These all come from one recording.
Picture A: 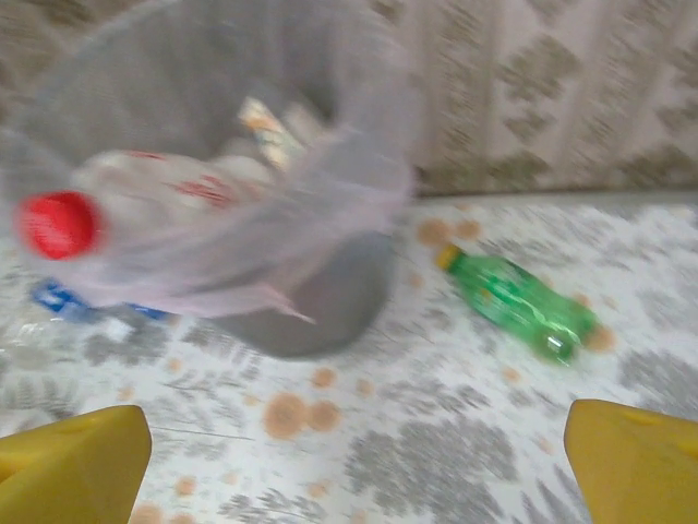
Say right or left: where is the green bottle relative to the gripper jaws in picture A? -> right
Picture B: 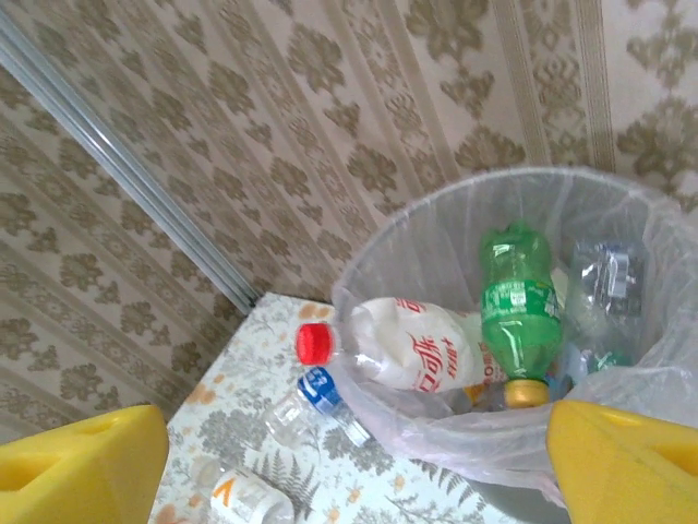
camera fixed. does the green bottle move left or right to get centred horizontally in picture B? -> left
